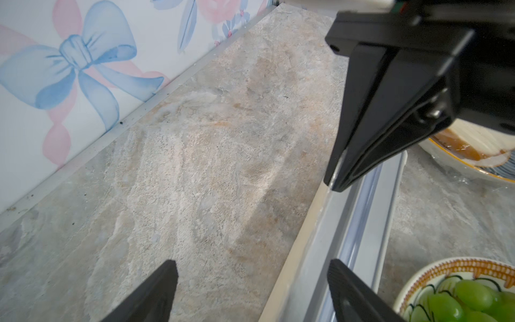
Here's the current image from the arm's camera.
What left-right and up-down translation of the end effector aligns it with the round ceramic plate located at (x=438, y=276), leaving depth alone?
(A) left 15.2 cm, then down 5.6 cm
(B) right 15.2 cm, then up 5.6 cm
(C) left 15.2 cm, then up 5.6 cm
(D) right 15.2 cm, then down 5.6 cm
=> (D)
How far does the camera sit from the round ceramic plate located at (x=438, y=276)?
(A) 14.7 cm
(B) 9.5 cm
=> (A)
